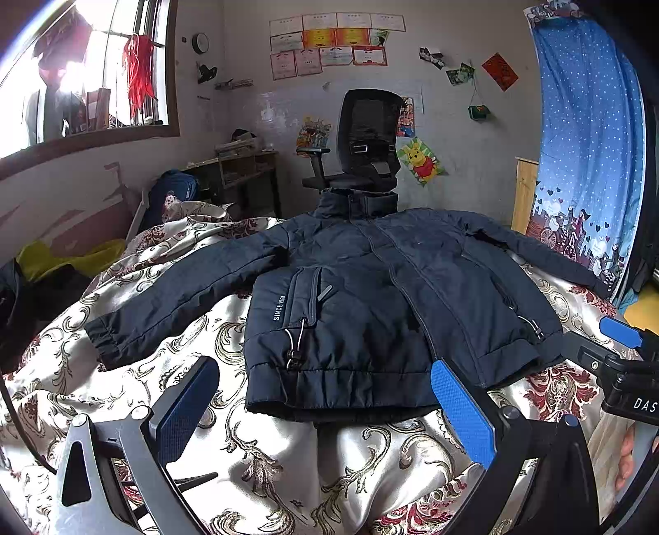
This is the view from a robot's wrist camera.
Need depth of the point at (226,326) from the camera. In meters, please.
0.36 m
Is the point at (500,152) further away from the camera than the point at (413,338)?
Yes
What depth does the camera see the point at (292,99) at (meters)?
1.69 m
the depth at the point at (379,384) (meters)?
0.23 m
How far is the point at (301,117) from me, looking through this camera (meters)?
1.78 m
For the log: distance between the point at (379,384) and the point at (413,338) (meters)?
0.07 m
